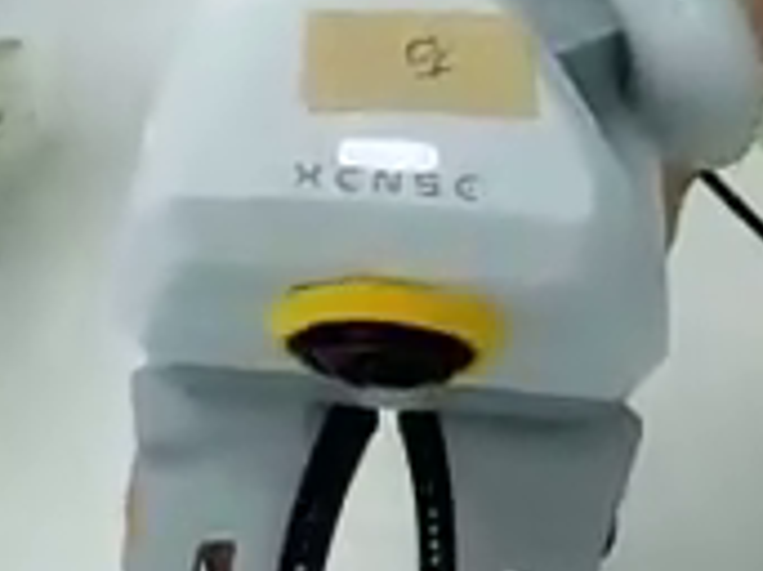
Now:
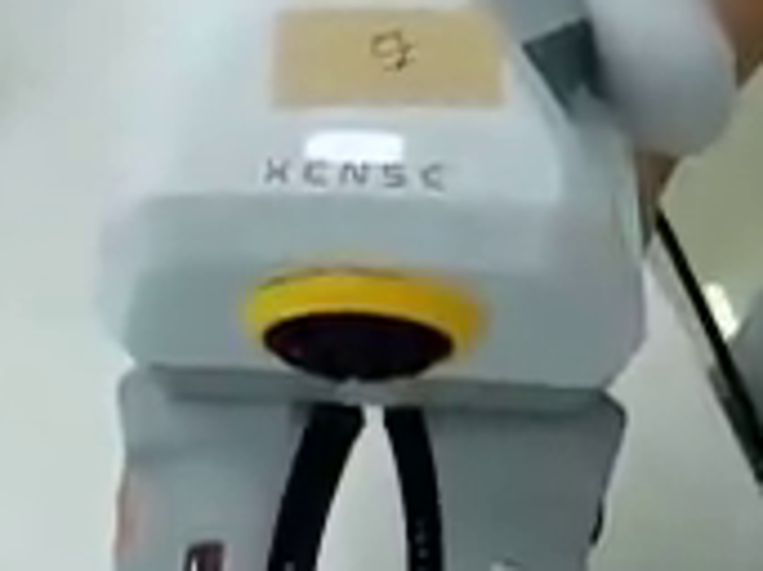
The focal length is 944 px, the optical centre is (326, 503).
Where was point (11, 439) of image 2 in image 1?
hidden
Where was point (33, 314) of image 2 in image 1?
hidden
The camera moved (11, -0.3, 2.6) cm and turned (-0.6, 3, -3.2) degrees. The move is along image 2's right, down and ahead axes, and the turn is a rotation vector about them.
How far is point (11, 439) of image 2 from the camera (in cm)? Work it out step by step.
In image 1: hidden, so can't triangulate
Depth by eye ≈ 34.6 cm
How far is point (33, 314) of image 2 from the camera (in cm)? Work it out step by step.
In image 1: hidden, so can't triangulate
Depth by eye ≈ 40.6 cm
